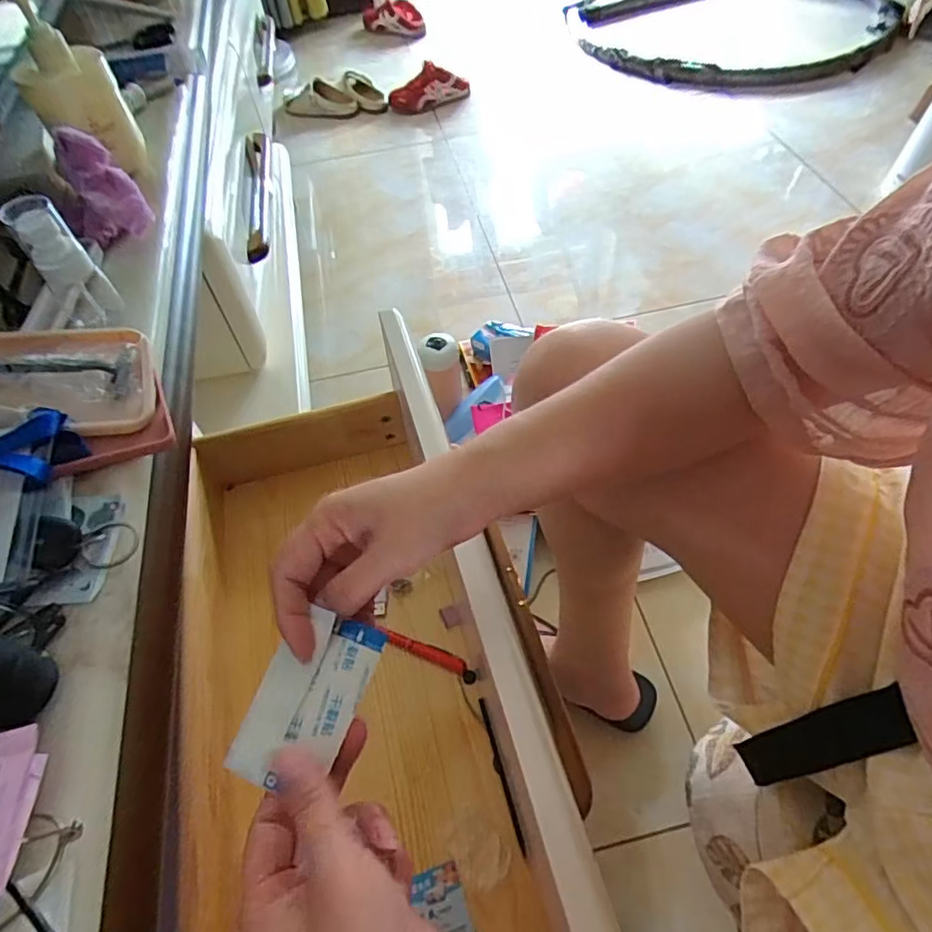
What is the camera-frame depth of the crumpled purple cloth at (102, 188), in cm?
46.2
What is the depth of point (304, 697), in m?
0.286
